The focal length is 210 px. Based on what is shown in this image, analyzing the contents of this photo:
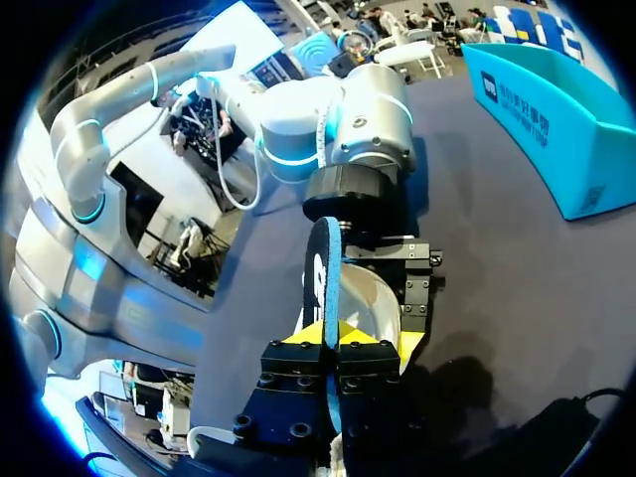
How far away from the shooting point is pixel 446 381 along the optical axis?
14.3 centimetres

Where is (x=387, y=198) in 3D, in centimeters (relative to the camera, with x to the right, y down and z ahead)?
(3.7, -3.1, 13.5)

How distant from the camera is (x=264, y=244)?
0.402 m

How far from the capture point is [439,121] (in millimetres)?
330

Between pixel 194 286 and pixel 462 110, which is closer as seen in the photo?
pixel 462 110

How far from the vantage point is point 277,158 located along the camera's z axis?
290 millimetres

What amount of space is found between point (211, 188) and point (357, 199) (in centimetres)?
324.6

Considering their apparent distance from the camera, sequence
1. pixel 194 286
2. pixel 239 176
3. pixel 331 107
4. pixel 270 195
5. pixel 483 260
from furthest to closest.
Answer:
1. pixel 194 286
2. pixel 239 176
3. pixel 270 195
4. pixel 331 107
5. pixel 483 260

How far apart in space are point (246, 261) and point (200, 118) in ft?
5.081

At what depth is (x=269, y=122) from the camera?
0.737 feet

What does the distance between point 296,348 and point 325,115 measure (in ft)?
0.782

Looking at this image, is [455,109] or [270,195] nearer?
[455,109]

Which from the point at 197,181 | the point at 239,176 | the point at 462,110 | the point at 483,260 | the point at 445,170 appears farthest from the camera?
the point at 197,181

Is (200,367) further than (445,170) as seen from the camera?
Yes

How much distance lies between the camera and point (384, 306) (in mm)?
147

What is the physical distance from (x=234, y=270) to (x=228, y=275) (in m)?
0.023

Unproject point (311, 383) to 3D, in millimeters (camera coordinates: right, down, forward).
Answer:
(-8, 53, 67)

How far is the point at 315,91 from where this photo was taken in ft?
0.704

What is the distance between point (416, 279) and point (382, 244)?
42mm

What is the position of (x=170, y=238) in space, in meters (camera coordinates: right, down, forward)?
(-2.167, -0.073, 2.199)

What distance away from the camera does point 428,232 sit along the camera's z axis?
23.6cm

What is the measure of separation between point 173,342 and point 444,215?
79.6cm

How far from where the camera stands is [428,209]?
0.252m
